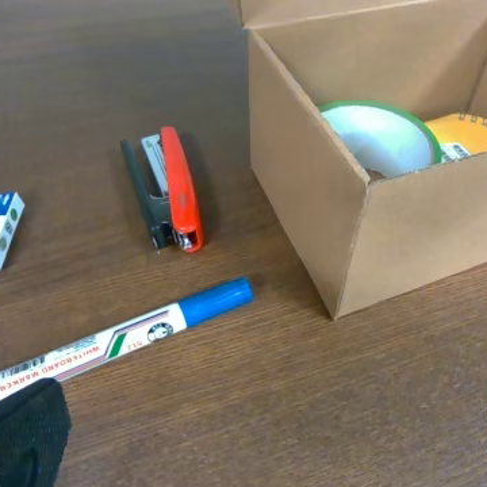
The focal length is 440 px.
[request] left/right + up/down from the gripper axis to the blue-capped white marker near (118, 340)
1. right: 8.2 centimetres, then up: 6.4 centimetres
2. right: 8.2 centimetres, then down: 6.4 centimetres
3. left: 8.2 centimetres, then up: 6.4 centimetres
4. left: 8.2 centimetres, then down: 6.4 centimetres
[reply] 4
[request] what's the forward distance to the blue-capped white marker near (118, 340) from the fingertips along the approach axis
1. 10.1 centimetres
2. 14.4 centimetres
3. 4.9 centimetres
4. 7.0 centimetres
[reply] 1
